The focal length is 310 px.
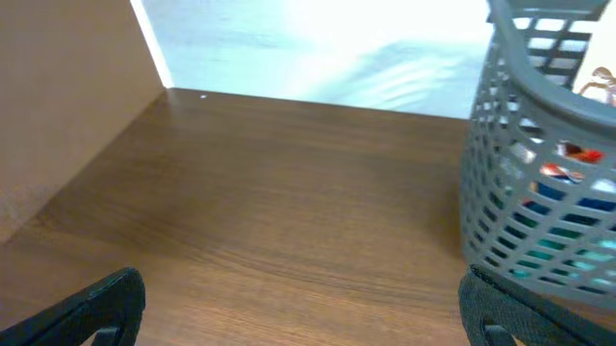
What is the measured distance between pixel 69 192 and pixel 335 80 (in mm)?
531

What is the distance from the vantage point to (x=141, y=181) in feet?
1.774

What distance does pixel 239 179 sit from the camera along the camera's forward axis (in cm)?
53.9

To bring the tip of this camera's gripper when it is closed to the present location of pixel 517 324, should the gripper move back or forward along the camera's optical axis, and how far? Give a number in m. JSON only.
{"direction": "back", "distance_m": 0.023}

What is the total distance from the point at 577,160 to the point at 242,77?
2.062 feet

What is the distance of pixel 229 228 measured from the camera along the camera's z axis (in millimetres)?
468

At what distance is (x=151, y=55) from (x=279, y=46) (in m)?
0.310

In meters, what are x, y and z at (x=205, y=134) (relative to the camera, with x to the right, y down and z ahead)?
(-0.208, -0.081, 0.628)

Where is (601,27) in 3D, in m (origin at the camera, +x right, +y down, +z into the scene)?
(0.327, -0.164, 0.348)

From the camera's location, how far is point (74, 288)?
405 mm

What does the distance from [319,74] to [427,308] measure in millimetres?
478

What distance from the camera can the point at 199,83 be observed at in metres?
0.746

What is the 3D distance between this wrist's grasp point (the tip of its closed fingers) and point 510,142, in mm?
256

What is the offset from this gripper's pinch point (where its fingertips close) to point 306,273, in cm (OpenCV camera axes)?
(-0.2, 9.8, 31.9)

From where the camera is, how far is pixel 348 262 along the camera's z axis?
424 millimetres

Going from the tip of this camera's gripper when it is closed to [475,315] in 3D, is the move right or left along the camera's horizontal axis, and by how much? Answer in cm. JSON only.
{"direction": "right", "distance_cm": 4.8}

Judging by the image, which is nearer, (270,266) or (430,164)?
(270,266)

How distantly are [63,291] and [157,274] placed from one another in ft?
0.392

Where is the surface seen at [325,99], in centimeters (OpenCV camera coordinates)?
(3.7, -16.5, 69.0)

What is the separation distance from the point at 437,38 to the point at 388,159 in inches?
9.01

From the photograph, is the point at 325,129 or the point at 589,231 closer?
the point at 589,231

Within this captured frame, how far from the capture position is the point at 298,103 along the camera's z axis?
69.9 cm

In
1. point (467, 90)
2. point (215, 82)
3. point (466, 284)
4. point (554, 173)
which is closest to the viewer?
point (466, 284)

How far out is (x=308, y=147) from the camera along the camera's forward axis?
592mm

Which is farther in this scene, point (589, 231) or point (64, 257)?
point (64, 257)

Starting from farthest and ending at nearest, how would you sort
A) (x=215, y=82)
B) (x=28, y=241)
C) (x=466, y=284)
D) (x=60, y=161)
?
(x=215, y=82), (x=60, y=161), (x=28, y=241), (x=466, y=284)

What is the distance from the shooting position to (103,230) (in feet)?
1.543
